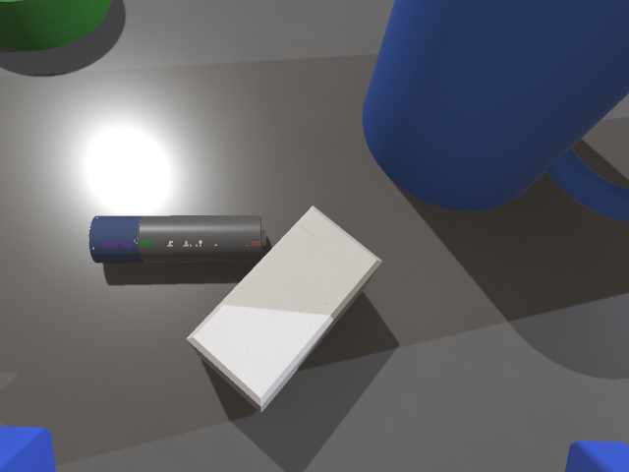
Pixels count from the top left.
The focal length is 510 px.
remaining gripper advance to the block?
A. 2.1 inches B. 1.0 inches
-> A
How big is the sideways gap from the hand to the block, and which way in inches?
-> 0.3 inches left
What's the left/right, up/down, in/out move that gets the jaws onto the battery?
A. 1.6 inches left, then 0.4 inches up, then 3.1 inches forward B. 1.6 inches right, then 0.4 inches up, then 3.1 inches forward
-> A
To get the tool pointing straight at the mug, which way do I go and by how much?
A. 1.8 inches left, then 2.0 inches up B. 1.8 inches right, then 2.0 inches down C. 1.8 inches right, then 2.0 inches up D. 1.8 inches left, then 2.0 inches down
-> C
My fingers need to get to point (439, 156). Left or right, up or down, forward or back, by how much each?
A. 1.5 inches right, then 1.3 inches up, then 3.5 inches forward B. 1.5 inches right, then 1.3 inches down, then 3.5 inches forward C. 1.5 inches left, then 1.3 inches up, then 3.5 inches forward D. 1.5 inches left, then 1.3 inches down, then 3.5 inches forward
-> A
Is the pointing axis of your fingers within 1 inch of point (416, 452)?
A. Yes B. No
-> B
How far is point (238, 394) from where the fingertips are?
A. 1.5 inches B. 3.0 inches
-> B
